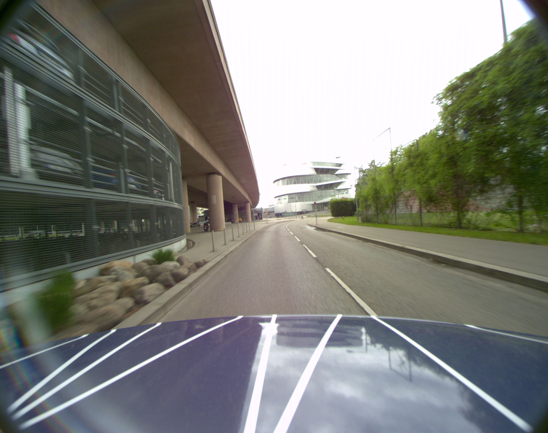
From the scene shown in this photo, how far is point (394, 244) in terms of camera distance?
880 cm

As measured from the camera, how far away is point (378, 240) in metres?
10.1

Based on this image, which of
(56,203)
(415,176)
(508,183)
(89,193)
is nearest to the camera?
(56,203)

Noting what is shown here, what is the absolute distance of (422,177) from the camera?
1200 centimetres

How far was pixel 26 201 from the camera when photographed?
3.73 m

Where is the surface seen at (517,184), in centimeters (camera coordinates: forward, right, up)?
(773, 976, 139)

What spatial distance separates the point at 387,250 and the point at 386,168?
9.95m

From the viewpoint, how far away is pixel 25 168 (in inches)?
155

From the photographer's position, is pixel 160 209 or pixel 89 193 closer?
pixel 89 193

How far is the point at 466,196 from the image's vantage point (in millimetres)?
9946

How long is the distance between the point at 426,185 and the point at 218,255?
13.1 metres

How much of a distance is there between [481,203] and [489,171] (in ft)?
5.74

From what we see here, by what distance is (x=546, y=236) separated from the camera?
7353 mm

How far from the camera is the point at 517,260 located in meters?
5.12

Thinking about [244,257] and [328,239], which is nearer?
[244,257]

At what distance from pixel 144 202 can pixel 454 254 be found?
10.9 meters

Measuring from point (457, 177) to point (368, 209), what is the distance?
942 cm

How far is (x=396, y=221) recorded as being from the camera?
51.3ft

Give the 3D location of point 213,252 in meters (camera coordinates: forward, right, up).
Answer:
(8.31, -2.65, -1.45)

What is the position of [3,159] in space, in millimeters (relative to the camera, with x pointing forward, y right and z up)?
(3490, -4927, 1066)

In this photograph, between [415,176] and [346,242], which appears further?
[415,176]

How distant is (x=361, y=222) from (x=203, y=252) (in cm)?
1751

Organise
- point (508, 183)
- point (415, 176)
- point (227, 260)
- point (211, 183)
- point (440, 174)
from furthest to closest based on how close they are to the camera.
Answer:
point (211, 183), point (415, 176), point (440, 174), point (508, 183), point (227, 260)
